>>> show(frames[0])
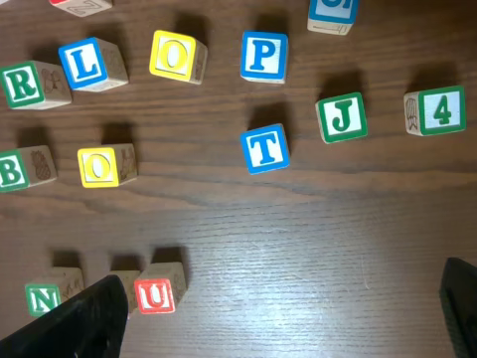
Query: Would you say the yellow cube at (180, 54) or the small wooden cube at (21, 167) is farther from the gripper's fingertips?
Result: The small wooden cube.
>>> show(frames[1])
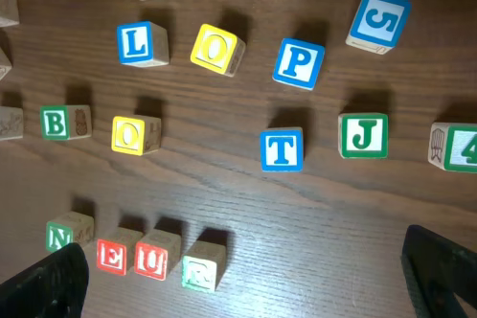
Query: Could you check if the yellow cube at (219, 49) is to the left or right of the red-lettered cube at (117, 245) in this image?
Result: Right.
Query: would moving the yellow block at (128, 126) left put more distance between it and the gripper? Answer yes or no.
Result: Yes.
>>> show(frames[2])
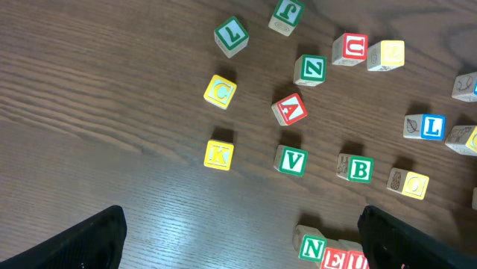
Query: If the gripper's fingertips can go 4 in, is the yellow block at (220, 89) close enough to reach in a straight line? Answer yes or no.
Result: No.
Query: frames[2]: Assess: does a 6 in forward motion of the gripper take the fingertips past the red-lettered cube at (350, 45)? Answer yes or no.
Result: No.
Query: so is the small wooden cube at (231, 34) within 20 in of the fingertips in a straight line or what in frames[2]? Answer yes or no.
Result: Yes.
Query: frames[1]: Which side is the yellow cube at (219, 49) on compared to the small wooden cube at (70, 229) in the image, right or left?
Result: Right.
